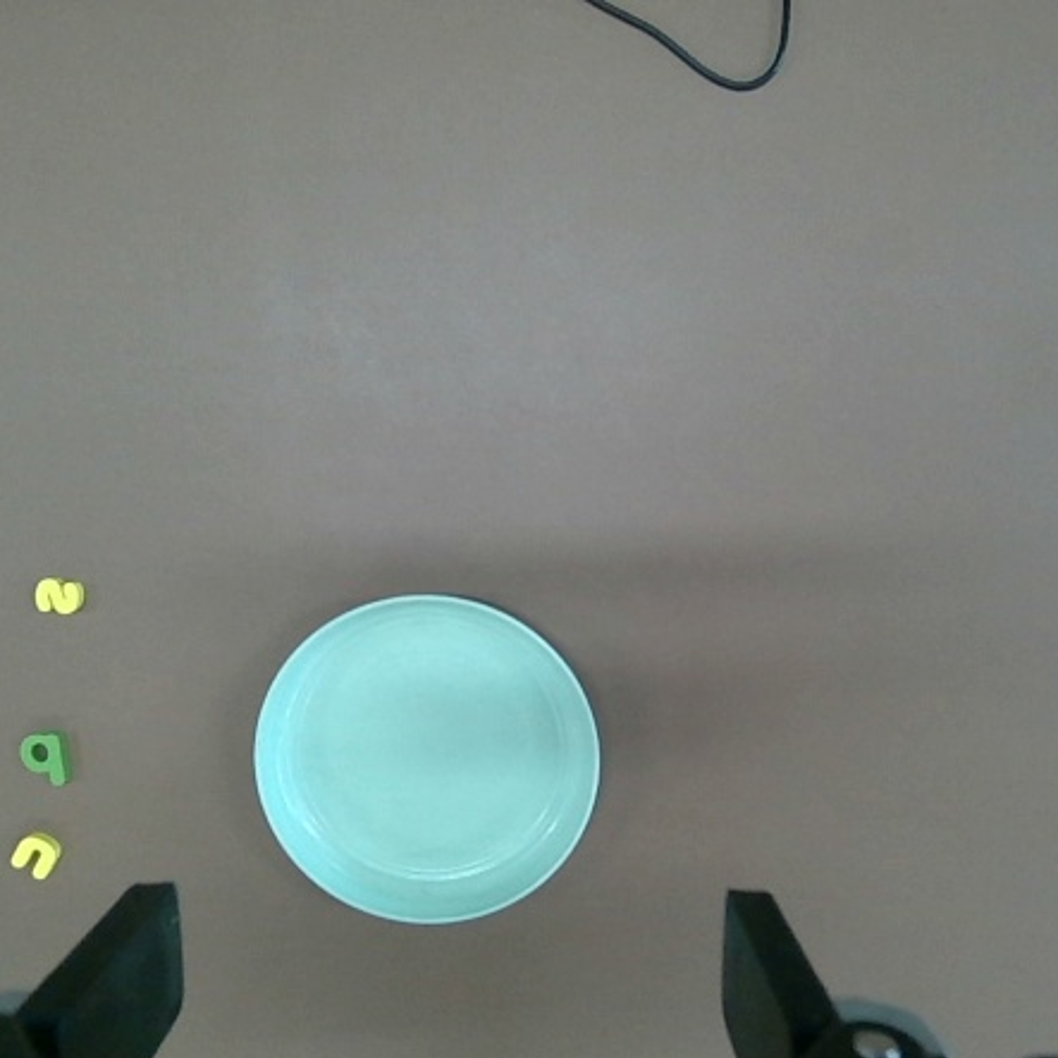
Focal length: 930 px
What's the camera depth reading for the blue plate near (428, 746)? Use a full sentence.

From the lens, the blue plate near (428, 746) is about 55.1 centimetres away.

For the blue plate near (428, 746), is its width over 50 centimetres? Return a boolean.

false

